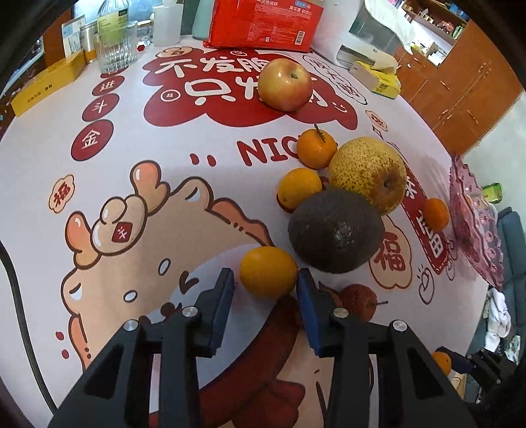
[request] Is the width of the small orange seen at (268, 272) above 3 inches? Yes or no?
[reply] No
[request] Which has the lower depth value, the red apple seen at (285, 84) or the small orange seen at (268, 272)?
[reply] The small orange
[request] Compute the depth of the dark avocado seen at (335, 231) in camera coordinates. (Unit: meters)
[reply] 0.107 meters
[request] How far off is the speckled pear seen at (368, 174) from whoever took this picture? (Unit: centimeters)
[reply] 12.7 centimeters
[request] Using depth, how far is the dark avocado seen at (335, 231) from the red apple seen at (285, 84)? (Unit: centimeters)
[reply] 17.1 centimeters
